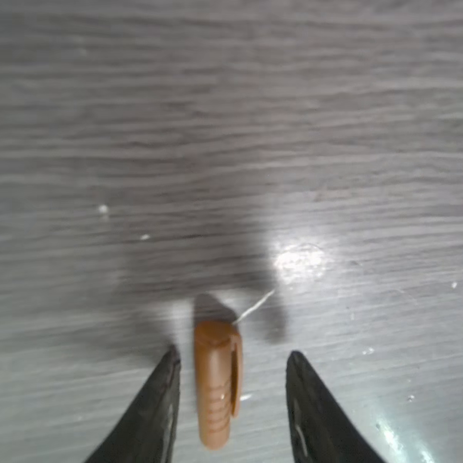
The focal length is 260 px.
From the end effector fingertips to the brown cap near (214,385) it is 1 cm.
